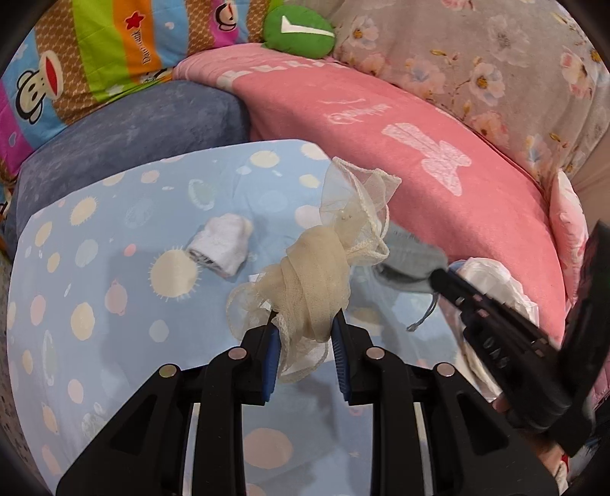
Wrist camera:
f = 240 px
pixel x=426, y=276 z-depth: 6.7 inches
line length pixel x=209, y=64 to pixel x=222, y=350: 34.2 inches
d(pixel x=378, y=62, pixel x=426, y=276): 43.2 inches
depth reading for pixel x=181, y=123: 18.6 inches
